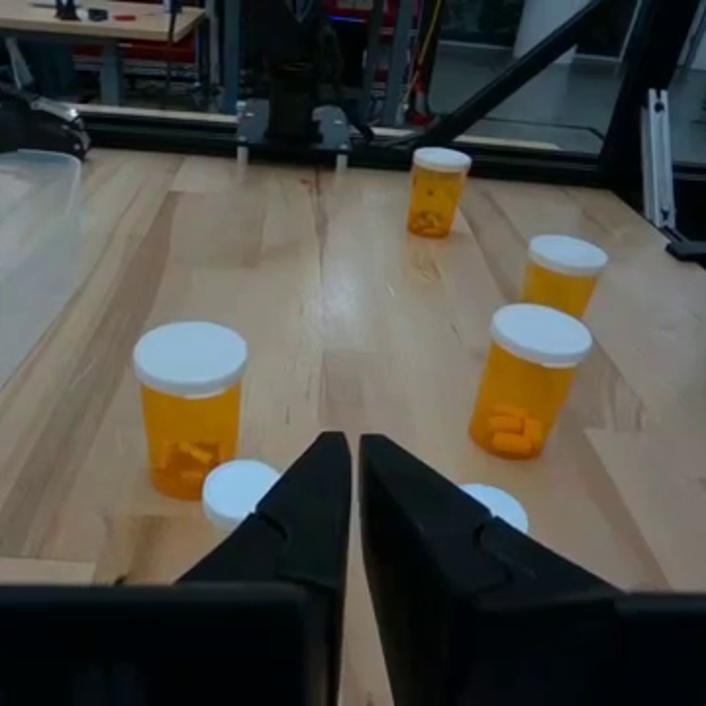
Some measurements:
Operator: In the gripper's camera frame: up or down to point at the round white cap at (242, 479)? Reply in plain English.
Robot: Go down.
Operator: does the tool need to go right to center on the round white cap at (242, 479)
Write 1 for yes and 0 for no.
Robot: 0
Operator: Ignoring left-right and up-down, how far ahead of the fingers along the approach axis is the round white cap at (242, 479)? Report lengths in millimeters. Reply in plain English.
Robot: I'd say 89 mm.
